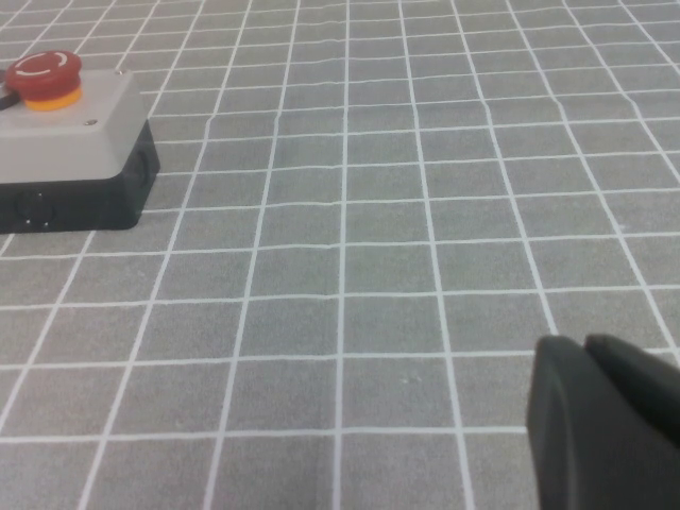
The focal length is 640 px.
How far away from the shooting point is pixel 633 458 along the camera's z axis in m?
0.06

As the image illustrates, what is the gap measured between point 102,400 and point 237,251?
0.10 meters

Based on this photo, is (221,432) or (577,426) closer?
(577,426)

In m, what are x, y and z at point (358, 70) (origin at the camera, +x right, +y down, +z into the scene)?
(0.021, -0.145, 0.488)

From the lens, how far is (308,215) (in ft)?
1.18

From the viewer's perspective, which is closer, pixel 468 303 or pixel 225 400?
pixel 225 400

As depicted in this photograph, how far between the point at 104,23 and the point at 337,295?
437 mm

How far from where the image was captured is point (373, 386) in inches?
10.53

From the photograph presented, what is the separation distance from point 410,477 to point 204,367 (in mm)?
102

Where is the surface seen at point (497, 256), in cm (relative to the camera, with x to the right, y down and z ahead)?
(8.3, -0.3, 32.1)

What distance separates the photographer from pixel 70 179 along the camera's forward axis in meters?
0.34

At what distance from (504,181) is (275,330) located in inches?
6.45

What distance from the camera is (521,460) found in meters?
0.24

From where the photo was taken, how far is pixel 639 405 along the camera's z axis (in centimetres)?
8.0

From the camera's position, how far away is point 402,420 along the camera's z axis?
0.834 feet

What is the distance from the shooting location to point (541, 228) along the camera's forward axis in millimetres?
334
